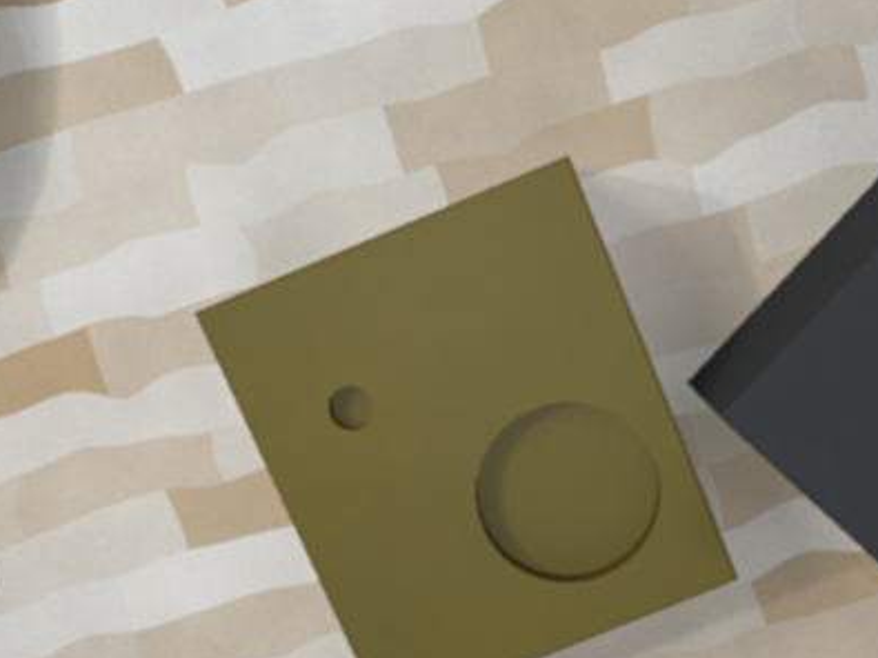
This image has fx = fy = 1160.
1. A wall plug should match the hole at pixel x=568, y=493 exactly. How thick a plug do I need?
3 cm
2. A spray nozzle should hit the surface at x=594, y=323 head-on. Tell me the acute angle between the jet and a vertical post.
0°
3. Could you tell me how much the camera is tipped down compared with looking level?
83°
